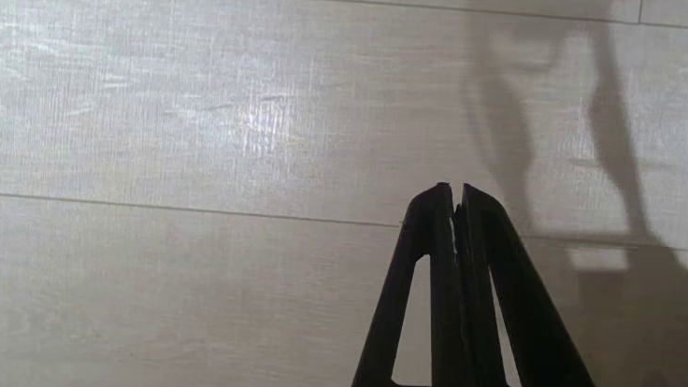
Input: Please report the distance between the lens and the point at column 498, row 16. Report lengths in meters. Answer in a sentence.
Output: Along the camera's viewing axis, the point at column 498, row 16 is 0.540 m out.
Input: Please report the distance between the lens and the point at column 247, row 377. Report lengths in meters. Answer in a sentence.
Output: Along the camera's viewing axis, the point at column 247, row 377 is 0.567 m out.
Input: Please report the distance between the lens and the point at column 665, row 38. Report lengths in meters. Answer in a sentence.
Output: Along the camera's viewing axis, the point at column 665, row 38 is 0.523 m out.
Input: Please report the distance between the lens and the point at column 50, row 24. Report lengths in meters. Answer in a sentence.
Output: Along the camera's viewing axis, the point at column 50, row 24 is 0.584 m out.
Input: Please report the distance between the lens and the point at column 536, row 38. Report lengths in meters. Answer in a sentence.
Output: Along the camera's viewing axis, the point at column 536, row 38 is 0.536 m out.
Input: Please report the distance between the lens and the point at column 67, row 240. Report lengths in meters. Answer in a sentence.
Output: Along the camera's viewing axis, the point at column 67, row 240 is 0.587 m out.
